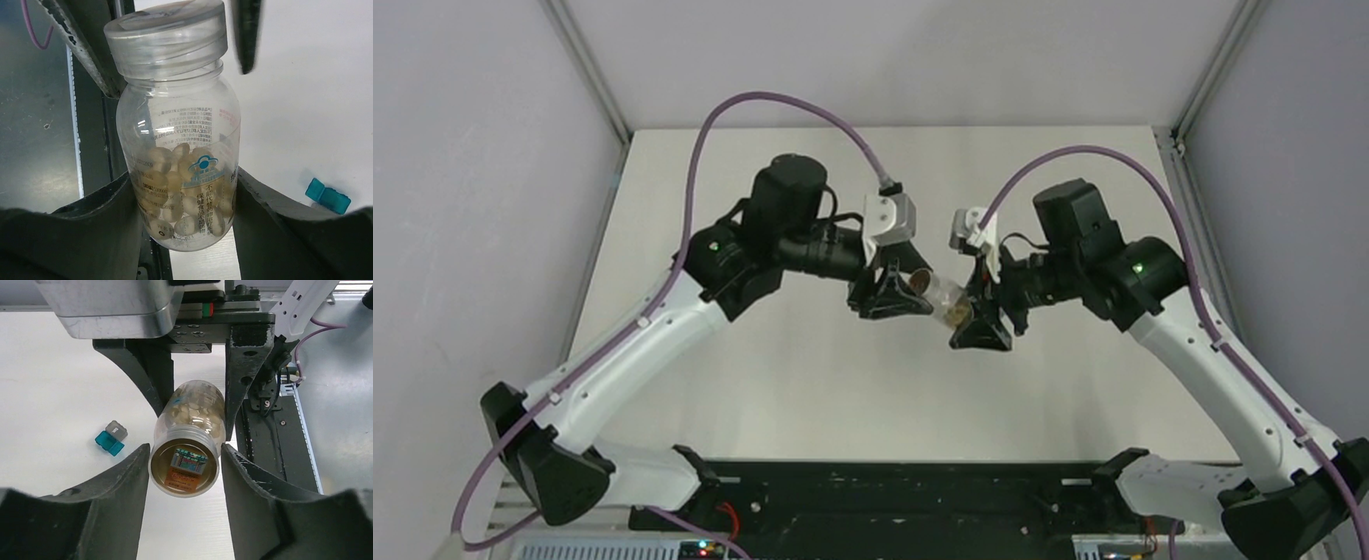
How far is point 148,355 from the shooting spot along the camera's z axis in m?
0.163

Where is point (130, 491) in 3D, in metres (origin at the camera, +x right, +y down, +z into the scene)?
(-0.024, 0.029, 0.094)

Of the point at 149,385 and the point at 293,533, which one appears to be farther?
the point at 149,385

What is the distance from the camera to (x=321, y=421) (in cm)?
50.7

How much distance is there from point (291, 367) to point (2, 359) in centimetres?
71.1

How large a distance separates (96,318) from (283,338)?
38.6 centimetres

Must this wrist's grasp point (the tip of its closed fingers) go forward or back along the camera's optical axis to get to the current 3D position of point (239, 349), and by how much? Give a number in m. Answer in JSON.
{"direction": "back", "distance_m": 0.029}

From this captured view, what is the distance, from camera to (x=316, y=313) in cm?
64.0

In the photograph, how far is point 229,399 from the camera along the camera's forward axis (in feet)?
0.562

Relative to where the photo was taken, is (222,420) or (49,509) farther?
(222,420)

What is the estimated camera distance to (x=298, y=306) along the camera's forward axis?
0.361m

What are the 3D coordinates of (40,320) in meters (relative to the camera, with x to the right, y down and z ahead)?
(-0.400, -0.272, 0.606)

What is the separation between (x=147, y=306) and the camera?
7.4 cm

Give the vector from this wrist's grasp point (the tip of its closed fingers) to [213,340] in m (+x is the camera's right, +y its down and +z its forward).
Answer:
(0.019, -0.074, 0.008)

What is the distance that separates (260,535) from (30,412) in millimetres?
574

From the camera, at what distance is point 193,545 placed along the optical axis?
0.405 meters

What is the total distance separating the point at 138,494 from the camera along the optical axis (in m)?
0.109

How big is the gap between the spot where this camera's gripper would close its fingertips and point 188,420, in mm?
18

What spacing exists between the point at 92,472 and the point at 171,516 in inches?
6.99

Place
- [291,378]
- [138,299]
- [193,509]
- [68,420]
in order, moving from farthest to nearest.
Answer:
[291,378], [68,420], [193,509], [138,299]

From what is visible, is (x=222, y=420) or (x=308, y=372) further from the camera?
(x=308, y=372)

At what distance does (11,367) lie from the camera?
54.4cm

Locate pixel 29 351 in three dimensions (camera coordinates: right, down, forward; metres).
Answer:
(-0.399, -0.176, 0.565)

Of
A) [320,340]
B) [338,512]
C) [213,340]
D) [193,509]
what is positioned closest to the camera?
[338,512]

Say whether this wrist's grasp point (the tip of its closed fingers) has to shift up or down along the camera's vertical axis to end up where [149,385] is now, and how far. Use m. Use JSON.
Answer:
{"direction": "up", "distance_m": 0.045}

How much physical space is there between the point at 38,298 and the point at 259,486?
83.5cm

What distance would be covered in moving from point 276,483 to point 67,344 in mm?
639
